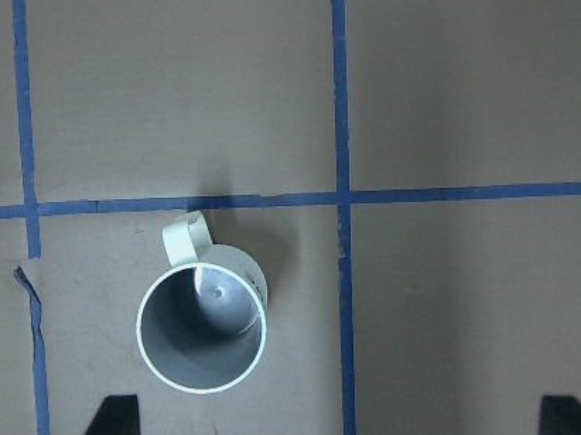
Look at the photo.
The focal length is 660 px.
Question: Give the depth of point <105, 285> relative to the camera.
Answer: 509 millimetres.

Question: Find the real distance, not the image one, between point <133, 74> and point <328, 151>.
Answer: 159 millimetres.

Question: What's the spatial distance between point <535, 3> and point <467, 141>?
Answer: 114 millimetres.

